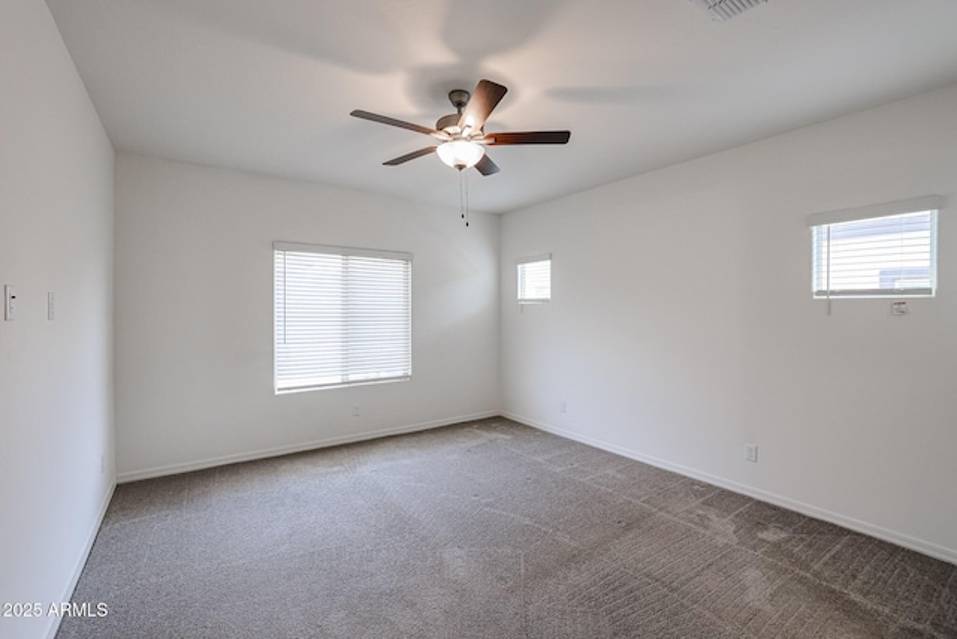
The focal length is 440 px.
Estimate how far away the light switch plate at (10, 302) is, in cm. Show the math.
Opposite edges: (10, 284), (10, 320)
Real span: about 12.5 cm
Span in the image = 320 - 284 = 36 px
Depth = focal length * real span / span in the image = 440 * 12.5 / 36 = 152.8 cm
